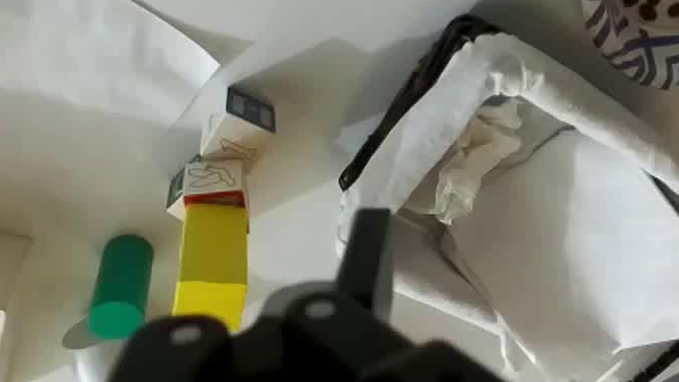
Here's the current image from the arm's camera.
What's the range from the camera to pixel (548,145) in meters?
Somewhere near 0.452 m.

What's the range from the camera to pixel (678,246) in meters?
Somewhere near 0.404 m.

What's the range from the camera to pixel (285,115) in meters?
Somewhere near 0.437 m.

What's the range from the camera to pixel (623,44) in meters?
Somewhere near 0.417 m.

What's the range from the camera to pixel (538,331) in meters?
Somewhere near 0.431 m.

What's the range from the camera to pixel (166,294) in meters?
Somewhere near 0.501 m.

